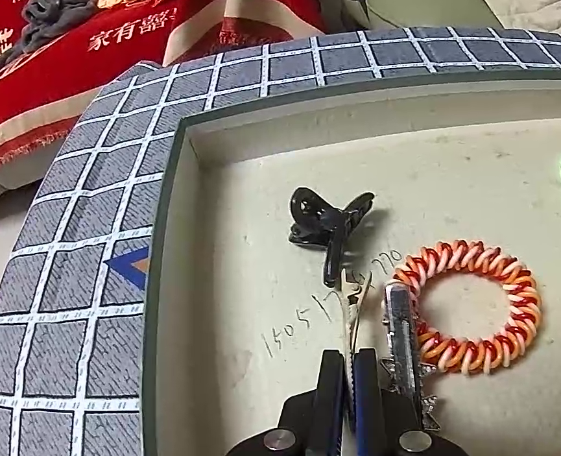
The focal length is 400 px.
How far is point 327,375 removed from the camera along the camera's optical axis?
10.3 cm

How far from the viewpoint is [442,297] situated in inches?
5.32

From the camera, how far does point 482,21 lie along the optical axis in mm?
463

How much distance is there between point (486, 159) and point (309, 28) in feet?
2.129

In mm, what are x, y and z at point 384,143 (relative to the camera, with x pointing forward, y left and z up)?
(201, -53, 45)

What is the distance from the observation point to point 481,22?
1.518 ft

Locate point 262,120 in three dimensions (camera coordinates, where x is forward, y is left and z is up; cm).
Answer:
(19.8, 1.0, 5.4)

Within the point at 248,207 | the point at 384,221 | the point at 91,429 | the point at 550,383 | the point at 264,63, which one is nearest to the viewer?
the point at 550,383

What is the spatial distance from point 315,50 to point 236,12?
48.7 centimetres

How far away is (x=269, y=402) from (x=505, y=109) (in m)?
0.195

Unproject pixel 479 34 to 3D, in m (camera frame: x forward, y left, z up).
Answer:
(0.287, -0.164, 0.174)

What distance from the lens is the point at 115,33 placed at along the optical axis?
2.626 feet

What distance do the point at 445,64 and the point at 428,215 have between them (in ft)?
0.524

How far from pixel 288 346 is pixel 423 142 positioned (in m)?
0.128

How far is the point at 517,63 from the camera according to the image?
0.831 feet

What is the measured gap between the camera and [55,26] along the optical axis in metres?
0.915

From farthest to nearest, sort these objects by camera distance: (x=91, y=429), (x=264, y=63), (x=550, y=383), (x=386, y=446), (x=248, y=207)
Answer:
(x=264, y=63)
(x=248, y=207)
(x=91, y=429)
(x=550, y=383)
(x=386, y=446)

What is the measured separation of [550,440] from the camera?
0.093 metres

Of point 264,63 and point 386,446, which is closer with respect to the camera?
point 386,446

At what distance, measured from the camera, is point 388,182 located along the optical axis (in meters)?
0.182

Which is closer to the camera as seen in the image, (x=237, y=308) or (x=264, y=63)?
(x=237, y=308)
